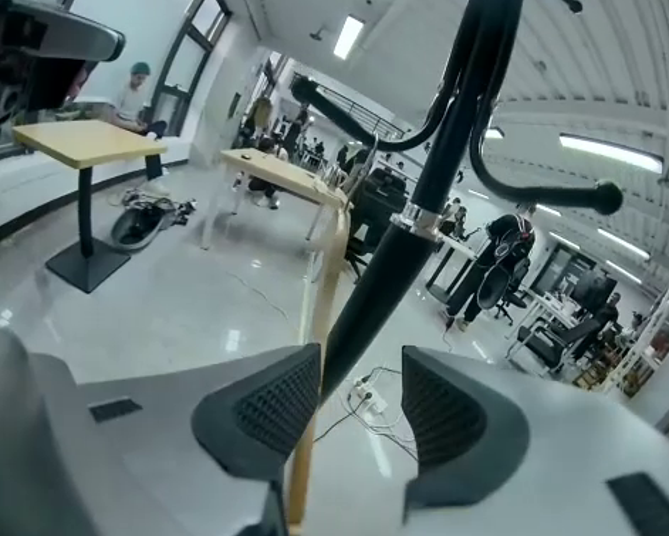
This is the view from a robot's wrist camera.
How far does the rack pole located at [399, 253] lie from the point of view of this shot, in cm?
Roughly 18.5 cm from the viewpoint.
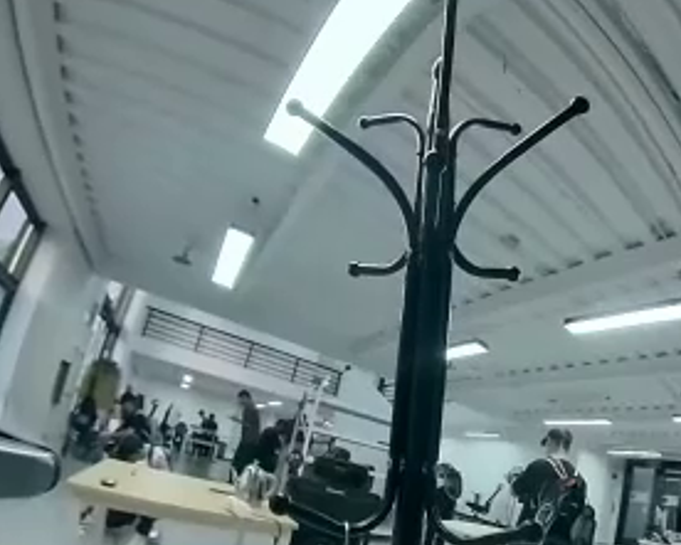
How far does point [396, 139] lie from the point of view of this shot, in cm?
Roughly 225.5 cm from the viewpoint.
